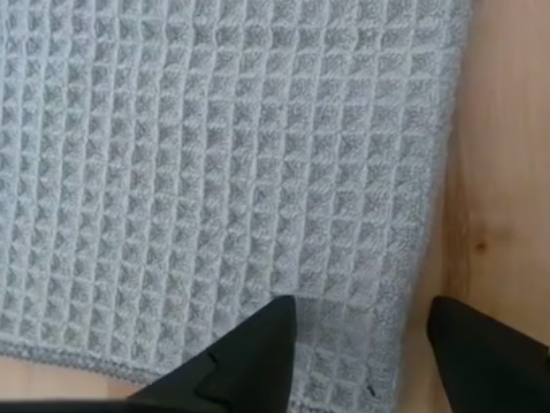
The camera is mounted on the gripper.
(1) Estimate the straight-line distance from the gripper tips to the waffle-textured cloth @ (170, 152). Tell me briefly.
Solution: 0.07 meters, roughly.
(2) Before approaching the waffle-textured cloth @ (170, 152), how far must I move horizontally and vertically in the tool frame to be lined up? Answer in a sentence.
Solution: Move the gripper 0.05 meters left and 0.04 meters up.
